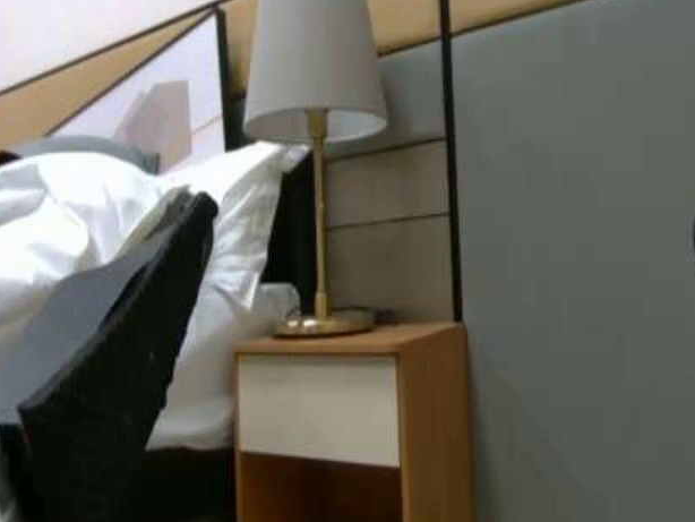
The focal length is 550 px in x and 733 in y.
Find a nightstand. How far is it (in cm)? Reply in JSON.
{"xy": [354, 485], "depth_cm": 125.3}
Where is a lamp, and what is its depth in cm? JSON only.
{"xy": [312, 88], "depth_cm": 104.3}
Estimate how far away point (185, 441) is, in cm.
98.4
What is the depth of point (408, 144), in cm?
123.6
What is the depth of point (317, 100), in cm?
104.1
